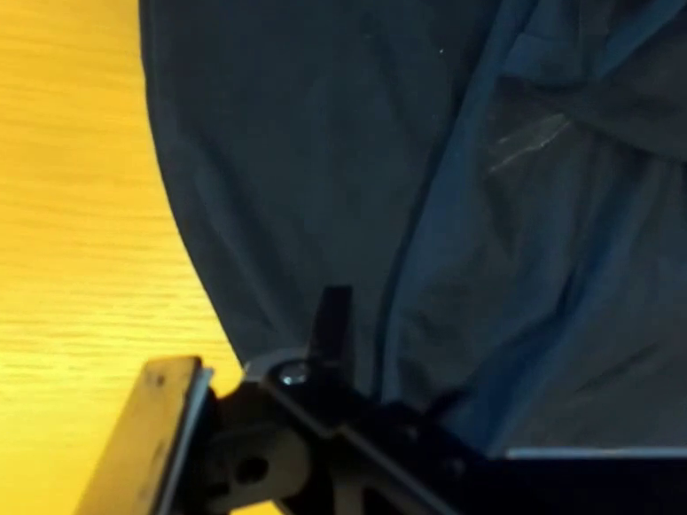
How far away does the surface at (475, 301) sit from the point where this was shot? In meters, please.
It's about 0.300 m away.
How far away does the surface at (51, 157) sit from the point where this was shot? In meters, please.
Depth: 0.256 m.
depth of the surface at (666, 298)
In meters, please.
I'd say 0.307 m.
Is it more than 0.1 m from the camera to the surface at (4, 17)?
Yes.
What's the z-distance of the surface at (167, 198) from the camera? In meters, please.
Looks like 0.268 m.
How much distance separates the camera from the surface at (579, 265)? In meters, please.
0.303 m, roughly.
